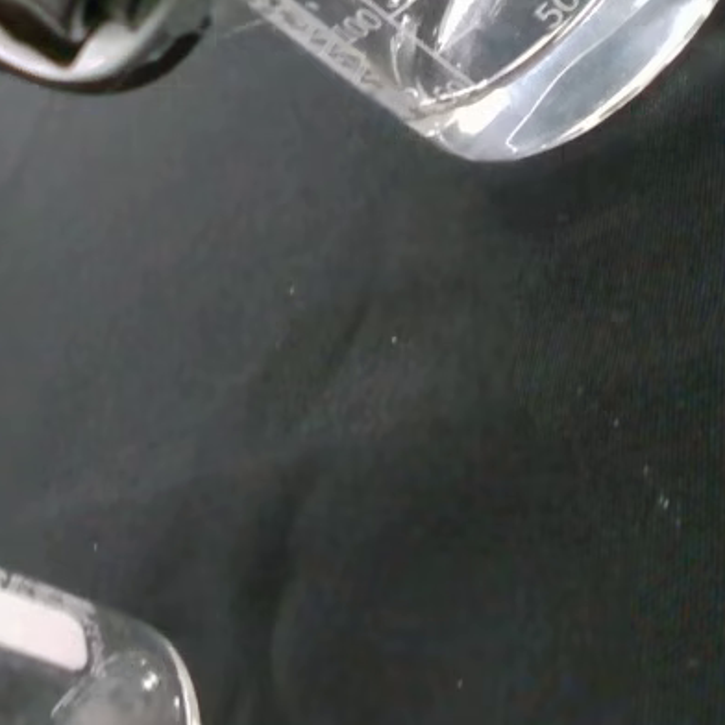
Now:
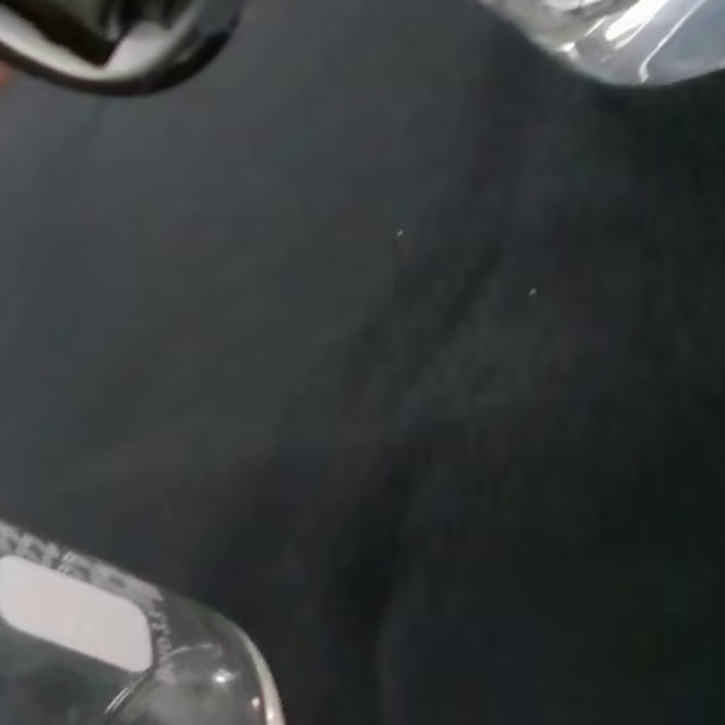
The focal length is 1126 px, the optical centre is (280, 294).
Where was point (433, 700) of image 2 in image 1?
[319, 674]
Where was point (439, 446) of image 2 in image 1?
[322, 469]
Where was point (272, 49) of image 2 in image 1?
[178, 120]
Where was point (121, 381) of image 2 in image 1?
[51, 428]
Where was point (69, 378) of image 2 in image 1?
[2, 427]
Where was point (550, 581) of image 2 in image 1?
[405, 571]
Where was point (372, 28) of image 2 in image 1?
[263, 106]
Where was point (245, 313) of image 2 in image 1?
[160, 362]
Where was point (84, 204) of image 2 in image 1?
[9, 263]
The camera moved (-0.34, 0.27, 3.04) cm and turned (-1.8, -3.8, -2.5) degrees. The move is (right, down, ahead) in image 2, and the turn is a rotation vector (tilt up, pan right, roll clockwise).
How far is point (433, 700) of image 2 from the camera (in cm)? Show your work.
In image 1: (319, 674)
Lens distortion: small
Without the rotation = (319, 674) rotated by (1.8, 3.8, 2.5) degrees = (377, 639)
Disparity in y = 639 - 700 = -61 px
Pixels from centre = 639 - 294 = 345 px
Depth = (focal length × move down - pixels from centre × move ahead) / disparity = (1126 × 0.27 - 345 × 3.04) / (-61) = (304.02 - 1048.8) / (-61) = -744.78 / (-61) = 12.2 cm
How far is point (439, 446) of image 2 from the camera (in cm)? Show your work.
In image 1: (322, 469)
Lens distortion: small
Without the rotation = (322, 469) rotated by (1.8, 3.8, 2.5) degrees = (390, 437)
Disparity in x = 390 - 439 = -49 px
Pixels from centre = 390 - 280 = 110 px
Depth = (focal length × move right - pixels from centre × move ahead) / disparity = (1126 × (-0.34) - 110 × 3.04) / (-49) = (-382.84 - 334.4) / (-49) = -717.24 / (-49) = 14.6 cm
